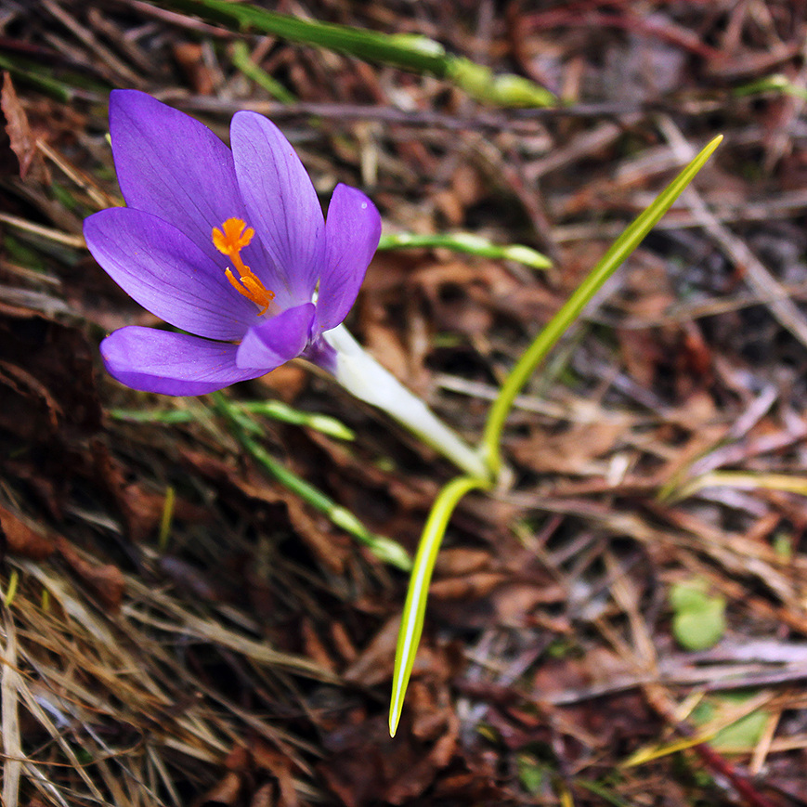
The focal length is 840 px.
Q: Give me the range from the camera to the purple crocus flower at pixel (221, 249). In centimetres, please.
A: 11.8 centimetres.
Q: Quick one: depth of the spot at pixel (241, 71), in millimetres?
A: I'd say 186 millimetres.
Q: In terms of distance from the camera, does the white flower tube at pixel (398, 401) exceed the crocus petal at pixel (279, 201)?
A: Yes.
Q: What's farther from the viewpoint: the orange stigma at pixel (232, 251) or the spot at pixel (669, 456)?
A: The spot at pixel (669, 456) is deeper.
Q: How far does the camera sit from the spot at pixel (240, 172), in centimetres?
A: Estimated at 12.1 centimetres.
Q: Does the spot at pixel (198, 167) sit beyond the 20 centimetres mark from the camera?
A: No.
